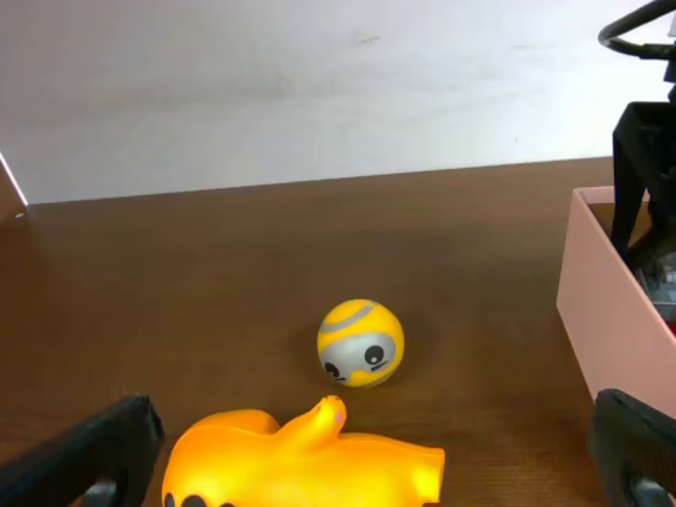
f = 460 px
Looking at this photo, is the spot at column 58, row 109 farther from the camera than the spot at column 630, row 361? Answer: yes
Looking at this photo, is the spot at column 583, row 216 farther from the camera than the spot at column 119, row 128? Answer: no
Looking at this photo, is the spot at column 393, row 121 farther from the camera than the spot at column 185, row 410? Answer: yes
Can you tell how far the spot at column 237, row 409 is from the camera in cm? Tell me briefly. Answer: About 31.9 centimetres.
